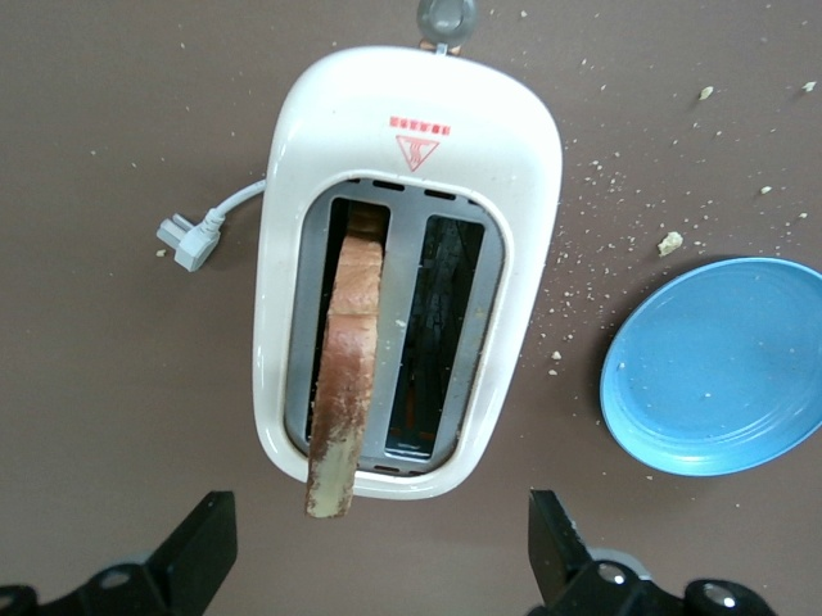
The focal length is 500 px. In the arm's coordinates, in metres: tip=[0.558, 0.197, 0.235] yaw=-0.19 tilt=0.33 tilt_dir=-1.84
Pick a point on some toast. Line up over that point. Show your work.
Toast: pixel (348, 374)
Going straight down, the gripper lands at: (397, 371)
Error right in the picture ~ -0.011 m
Error up in the picture ~ 0.040 m
Picture right, in the arm's axes = (cos(yaw), sin(yaw)) = (cos(-0.19), sin(-0.19)) = (0.982, -0.189)
Picture up, in the arm's axes = (-sin(yaw), cos(yaw)) = (0.189, 0.982)
Move = error right * picture right + error up * picture up = -0.011 * (0.982, -0.189) + 0.040 * (0.189, 0.982) = (-0.003, 0.041) m
Target = tip + move = (0.558, 0.197) + (-0.003, 0.041) = (0.555, 0.238) m
Distance to move = sqrt((-0.003)**2 + 0.041**2) = 0.041 m
Lined up before moving (within 0.02 m)? 0.041 >= 0.02, so no
